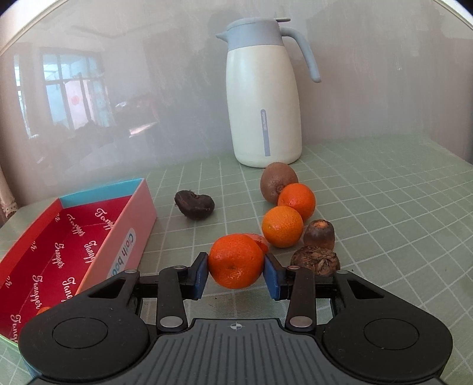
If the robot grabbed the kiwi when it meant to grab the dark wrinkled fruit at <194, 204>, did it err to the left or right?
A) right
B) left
A

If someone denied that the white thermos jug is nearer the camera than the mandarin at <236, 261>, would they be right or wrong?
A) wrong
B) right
B

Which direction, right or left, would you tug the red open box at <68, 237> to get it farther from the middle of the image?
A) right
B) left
B

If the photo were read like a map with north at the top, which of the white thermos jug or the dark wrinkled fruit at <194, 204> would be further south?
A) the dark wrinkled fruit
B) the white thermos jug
A

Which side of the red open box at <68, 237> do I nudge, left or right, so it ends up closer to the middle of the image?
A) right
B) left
B

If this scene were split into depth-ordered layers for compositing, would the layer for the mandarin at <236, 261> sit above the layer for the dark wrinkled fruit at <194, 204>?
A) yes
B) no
A

